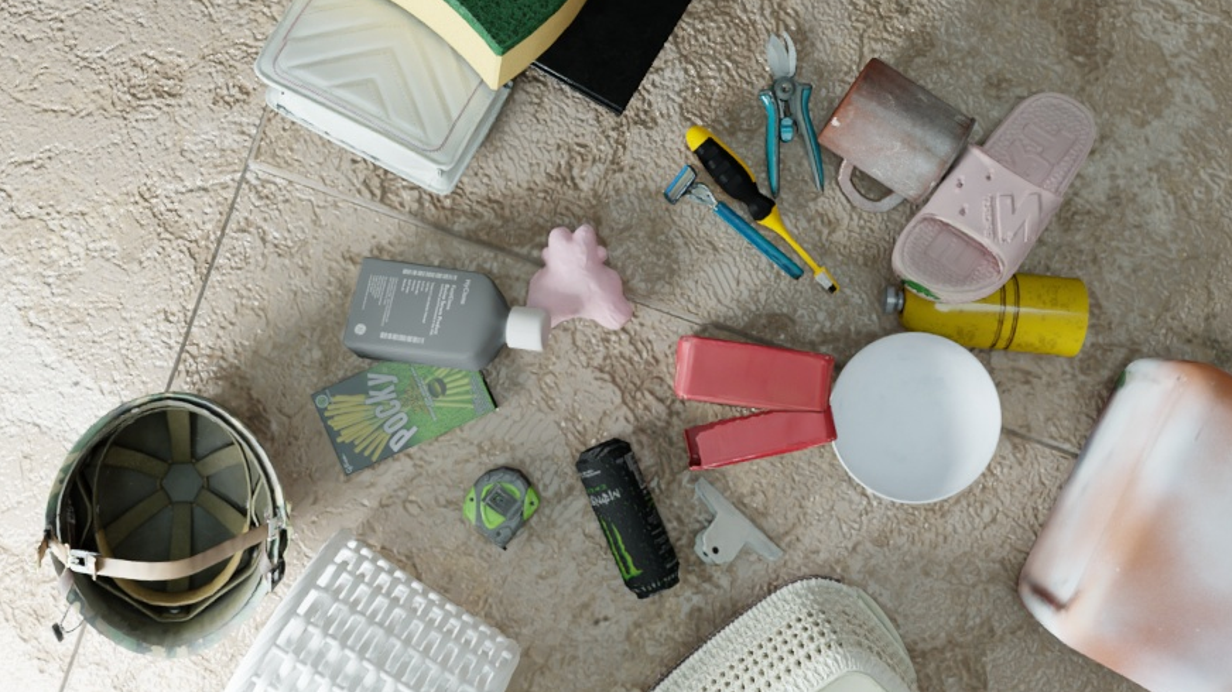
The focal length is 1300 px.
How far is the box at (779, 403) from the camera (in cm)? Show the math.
Edge pixels: (674, 388), (832, 388)
Physical size parallel to the image plane ≈ 13.3 cm
Apparent size = 832 - 674 = 158 px
Distance from the camera = focal length × physical size / apparent size = 1300 × 13.3 / 158 = 109.4 cm
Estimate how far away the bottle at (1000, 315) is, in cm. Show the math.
Edge pixels: (883, 301), (1088, 319)
Physical size parallel to the image plane ≈ 17.9 cm
Apparent size = √((1088 - 883)² + (319 - 301)²) = 206 px
Distance from the camera = focal length × physical size / apparent size = 1300 × 17.9 / 206 = 113.0 cm
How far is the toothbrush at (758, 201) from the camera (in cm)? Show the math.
Edge pixels: (690, 127), (834, 292)
Physical size parallel to the image plane ≈ 19.6 cm
Apparent size = √((834 - 690)² + (292 - 127)²) = 219 px
Distance from the camera = focal length × physical size / apparent size = 1300 × 19.6 / 219 = 116.3 cm
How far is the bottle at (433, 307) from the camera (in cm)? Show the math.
Edge pixels: (350, 305), (546, 331)
Physical size parallel to the image plane ≈ 17.3 cm
Apparent size = √((546 - 350)² + (331 - 305)²) = 198 px
Distance from the camera = focal length × physical size / apparent size = 1300 × 17.3 / 198 = 113.6 cm
